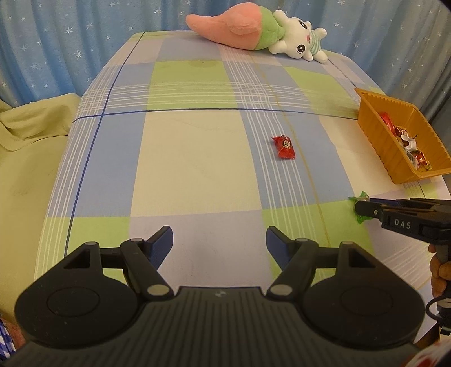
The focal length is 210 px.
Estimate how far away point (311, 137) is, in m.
0.312
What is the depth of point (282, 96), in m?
0.365
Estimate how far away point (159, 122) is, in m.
0.296
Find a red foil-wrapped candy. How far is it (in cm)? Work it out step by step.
Location: (284, 147)
Opposite edges: (280, 135), (287, 159)
Span in the image = sqrt((287 - 280)**2 + (159 - 135)**2) = 25 px
Actual span ~ 3.4 cm
Depth = focal length * actual span / span in the image = 210 * 3.4 / 25 = 28.6 cm
